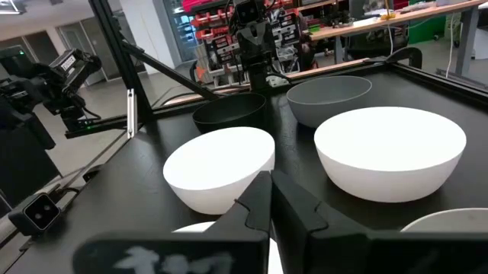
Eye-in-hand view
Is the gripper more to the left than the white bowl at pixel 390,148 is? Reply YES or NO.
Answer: YES
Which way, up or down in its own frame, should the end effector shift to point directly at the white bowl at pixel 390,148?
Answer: The gripper should go down.
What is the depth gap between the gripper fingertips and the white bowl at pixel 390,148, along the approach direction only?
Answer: Something like 0.219 metres.
